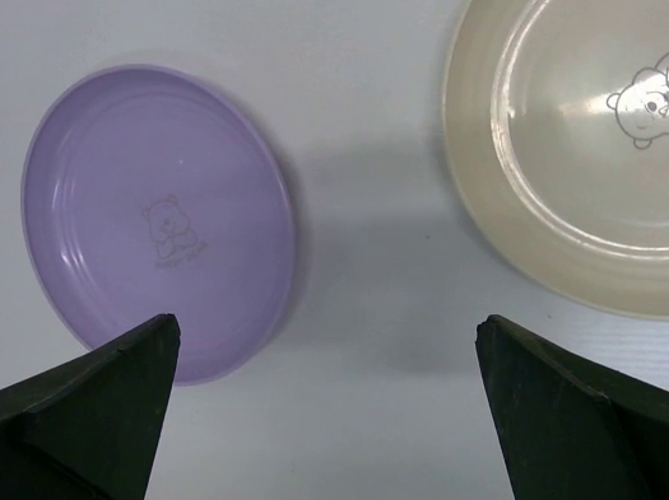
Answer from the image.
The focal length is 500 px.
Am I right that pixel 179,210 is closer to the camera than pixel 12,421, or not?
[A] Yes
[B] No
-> [B] No
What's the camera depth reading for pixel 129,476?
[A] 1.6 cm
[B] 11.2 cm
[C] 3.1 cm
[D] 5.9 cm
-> [B] 11.2 cm
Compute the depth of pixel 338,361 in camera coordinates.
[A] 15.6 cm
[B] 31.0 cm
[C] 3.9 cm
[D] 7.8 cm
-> [B] 31.0 cm
